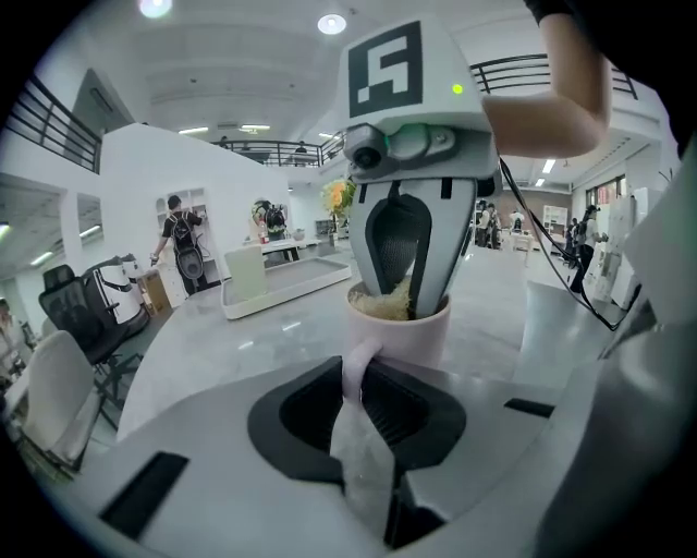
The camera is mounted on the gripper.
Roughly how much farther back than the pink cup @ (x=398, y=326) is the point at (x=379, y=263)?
About 45 millimeters
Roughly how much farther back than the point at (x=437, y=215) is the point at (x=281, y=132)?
About 3836 millimeters
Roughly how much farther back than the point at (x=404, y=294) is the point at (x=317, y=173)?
About 4627 millimeters
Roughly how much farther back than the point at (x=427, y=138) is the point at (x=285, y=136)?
About 4003 millimeters
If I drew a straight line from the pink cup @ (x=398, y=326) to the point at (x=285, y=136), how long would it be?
About 6378 millimeters
